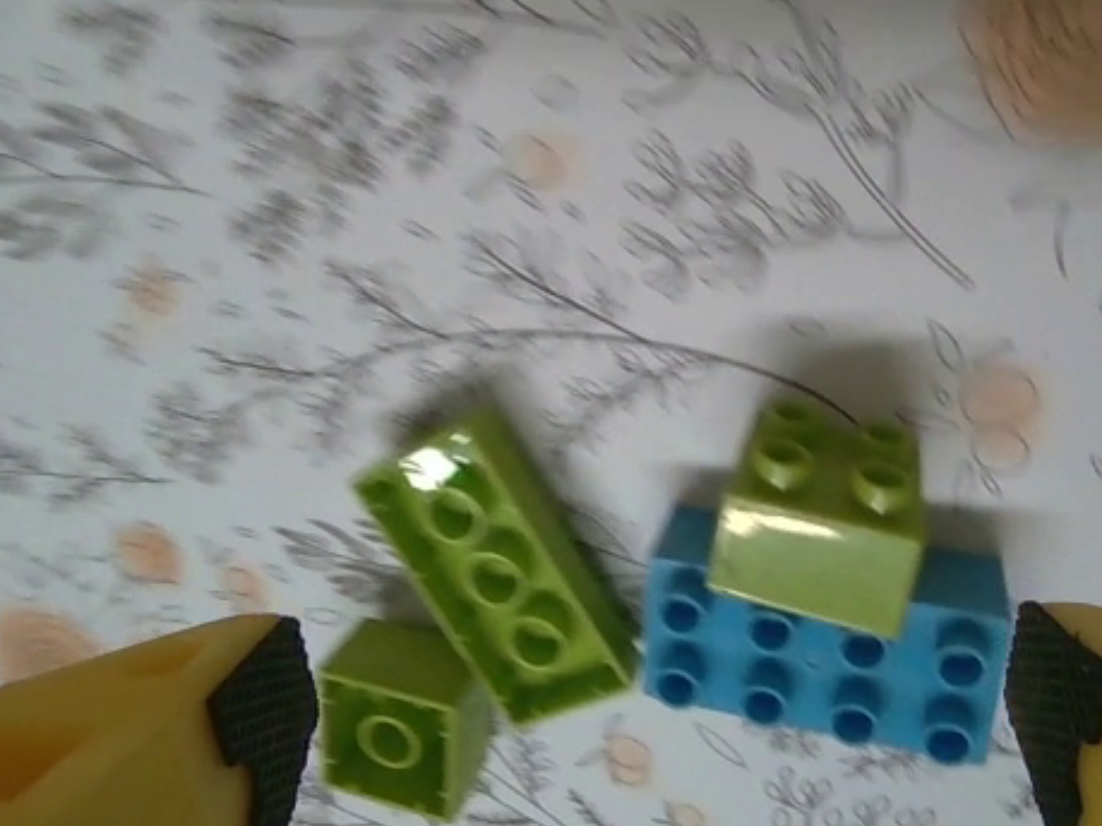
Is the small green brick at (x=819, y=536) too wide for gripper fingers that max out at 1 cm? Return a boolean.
true

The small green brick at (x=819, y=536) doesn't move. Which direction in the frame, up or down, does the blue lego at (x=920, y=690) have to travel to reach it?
up

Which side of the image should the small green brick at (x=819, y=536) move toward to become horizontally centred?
left

